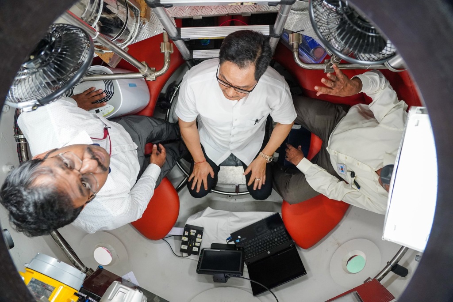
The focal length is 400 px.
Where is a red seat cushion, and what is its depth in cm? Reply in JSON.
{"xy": [312, 211], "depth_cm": 221.1}
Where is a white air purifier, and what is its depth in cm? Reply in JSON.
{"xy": [115, 93], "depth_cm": 197.6}
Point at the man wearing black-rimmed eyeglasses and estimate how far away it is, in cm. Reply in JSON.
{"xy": [234, 113], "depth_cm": 186.1}
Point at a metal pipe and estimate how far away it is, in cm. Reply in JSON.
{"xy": [327, 64], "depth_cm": 178.3}
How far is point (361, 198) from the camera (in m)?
1.910
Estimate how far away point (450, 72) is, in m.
1.080
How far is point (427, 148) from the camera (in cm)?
125.3
